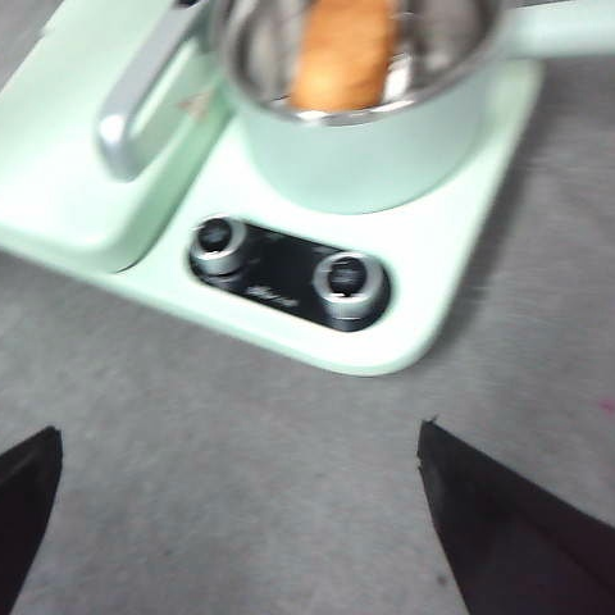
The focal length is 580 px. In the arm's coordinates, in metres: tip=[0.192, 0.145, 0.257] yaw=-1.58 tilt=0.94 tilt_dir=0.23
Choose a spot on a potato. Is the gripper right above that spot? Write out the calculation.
Potato: pixel (342, 51)
Spot straight below the gripper: (370, 568)
Offset right in the image ≈ 0.027 m (measured in the arm's xy plane; from this camera angle, the point appears left of the landing spot)
Offset up in the image ≈ 0.230 m
Image right, in the arm's axes = (cos(yaw), sin(yaw)) = (cos(-1.58), sin(-1.58)) = (-0.009, -1.000)
Image up, in the arm's axes = (-sin(yaw), cos(yaw)) = (1.000, -0.009)
Move = offset right × image right + offset up × image up = 0.027 × (-0.009, -1.000) + 0.230 × (1.000, -0.009) = (0.230, -0.029) m
New position = tip + move = (0.192, 0.145) + (0.230, -0.029) = (0.422, 0.116) m
Distance to move = √(0.230² + (-0.029)²) = 0.232 m
Lined up (within 0.02 m)? 0.232 ≥ 0.02, so no
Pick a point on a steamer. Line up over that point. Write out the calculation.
Steamer: pixel (363, 141)
Spot straight below the gripper: (370, 568)
Offset right in the image ≈ 0.030 m
Offset up in the image ≈ 0.184 m
Image right, in the arm's axes = (cos(yaw), sin(yaw)) = (cos(-1.58), sin(-1.58)) = (-0.009, -1.000)
Image up, in the arm's axes = (-sin(yaw), cos(yaw)) = (1.000, -0.009)
Move = offset right × image right + offset up × image up = 0.030 × (-0.009, -1.000) + 0.184 × (1.000, -0.009) = (0.184, -0.032) m
New position = tip + move = (0.192, 0.145) + (0.184, -0.032) = (0.376, 0.113) m
Distance to move = √(0.184² + (-0.032)²) = 0.187 m
Lined up before moving (within 0.02 m)? 0.187 ≥ 0.02, so no
